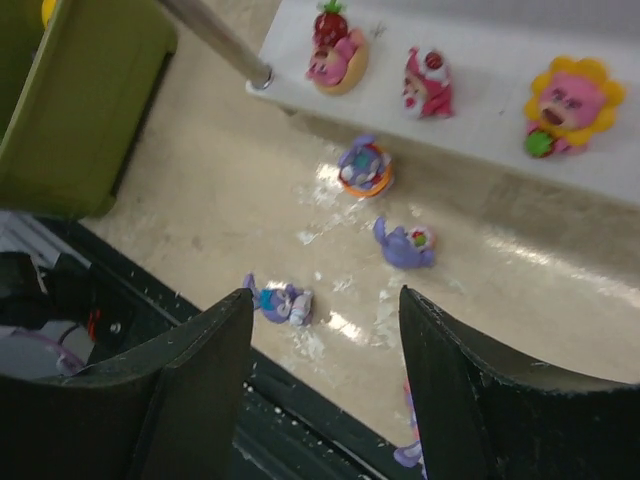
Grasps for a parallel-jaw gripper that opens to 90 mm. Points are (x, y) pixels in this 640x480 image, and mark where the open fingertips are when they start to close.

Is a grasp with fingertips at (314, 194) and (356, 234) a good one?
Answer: No

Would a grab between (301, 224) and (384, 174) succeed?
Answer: No

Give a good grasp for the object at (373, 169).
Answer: [[335, 197], [389, 128]]

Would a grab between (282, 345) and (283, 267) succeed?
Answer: Yes

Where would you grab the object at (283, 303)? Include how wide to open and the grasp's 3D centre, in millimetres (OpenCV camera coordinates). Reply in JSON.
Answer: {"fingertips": [[284, 283], [284, 328]], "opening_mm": 46, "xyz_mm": [-45, 62, 408]}

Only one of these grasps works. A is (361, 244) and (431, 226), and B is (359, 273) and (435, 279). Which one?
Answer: A

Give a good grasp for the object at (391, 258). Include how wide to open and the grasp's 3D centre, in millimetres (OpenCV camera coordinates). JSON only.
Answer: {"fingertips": [[360, 248], [437, 241]], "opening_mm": 69, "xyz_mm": [60, -1, 342]}

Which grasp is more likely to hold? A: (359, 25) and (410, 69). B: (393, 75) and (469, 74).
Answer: B

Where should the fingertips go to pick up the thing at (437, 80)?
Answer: [[394, 99], [461, 64]]

